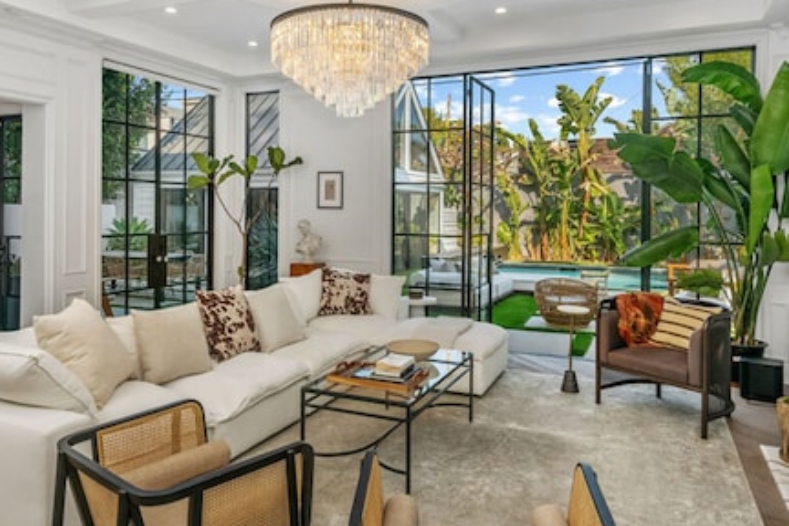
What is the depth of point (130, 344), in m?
3.418
